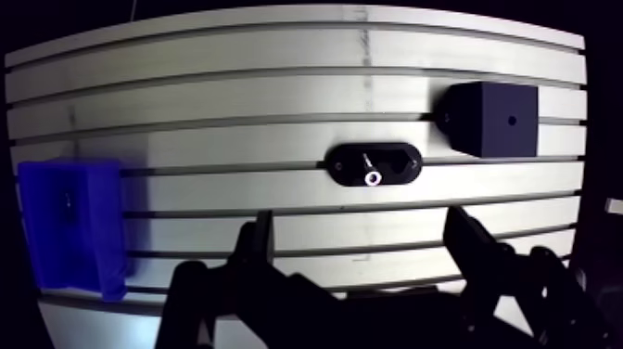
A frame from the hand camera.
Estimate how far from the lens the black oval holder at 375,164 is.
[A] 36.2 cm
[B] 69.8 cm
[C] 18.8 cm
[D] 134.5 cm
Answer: [A]
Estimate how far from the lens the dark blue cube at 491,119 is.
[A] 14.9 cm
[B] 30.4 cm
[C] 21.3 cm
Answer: [B]
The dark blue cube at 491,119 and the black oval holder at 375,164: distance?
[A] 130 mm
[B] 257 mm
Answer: [A]
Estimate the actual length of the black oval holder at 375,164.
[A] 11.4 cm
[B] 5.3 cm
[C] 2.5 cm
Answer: [A]
